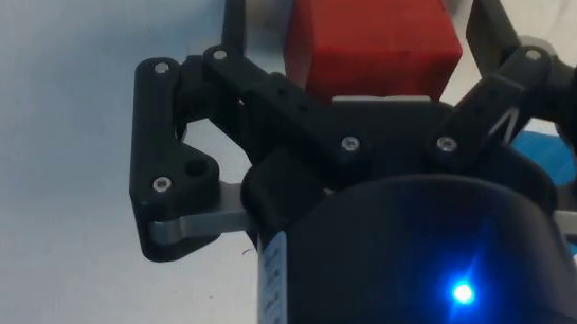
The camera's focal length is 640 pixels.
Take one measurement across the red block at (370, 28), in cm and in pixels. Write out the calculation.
Real size ≈ 6.3 cm
Edges: (289, 24), (455, 34)
Apparent size = √((455 − 289)² + (34 − 24)²) = 166 px
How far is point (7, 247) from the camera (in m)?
0.38
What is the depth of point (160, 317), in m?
0.46
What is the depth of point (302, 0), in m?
0.23
